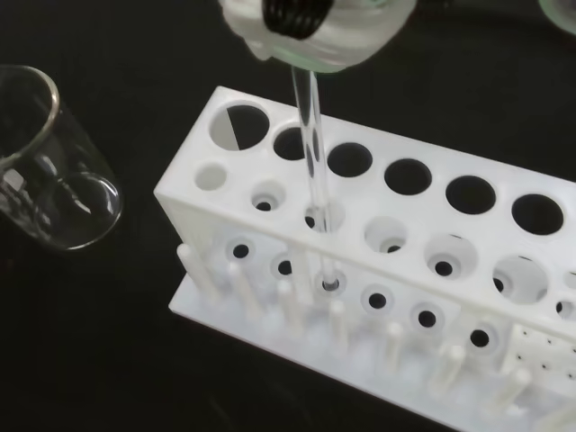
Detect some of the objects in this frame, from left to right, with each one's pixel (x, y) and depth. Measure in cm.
- clear glass beaker: [55, 184], 30.9 cm
- white test tube rack: [442, 288], 22.7 cm

